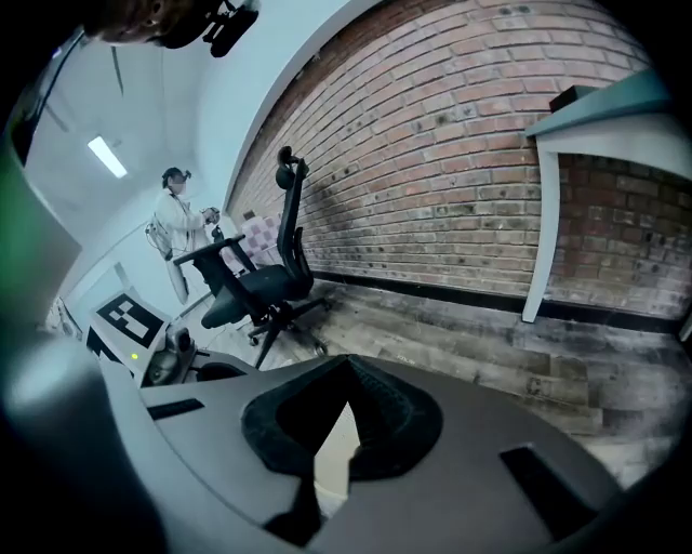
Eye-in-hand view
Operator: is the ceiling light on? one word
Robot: Yes
Operator: Check if point 383,258 is closer to camera than point 261,256.
Robot: Yes.
Operator: I'm checking: the black office chair at 260,287 further than 40 centimetres from the camera?
Robot: Yes.
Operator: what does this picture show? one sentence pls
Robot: A wide-angle wrist or gripper camera view of a room with a black office chair, a red brick wall, a table on the right and a person standing in the background on the left.
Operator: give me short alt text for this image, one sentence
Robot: Fisheye view of a black office chair beside a brick wall, with a person standing behind it.
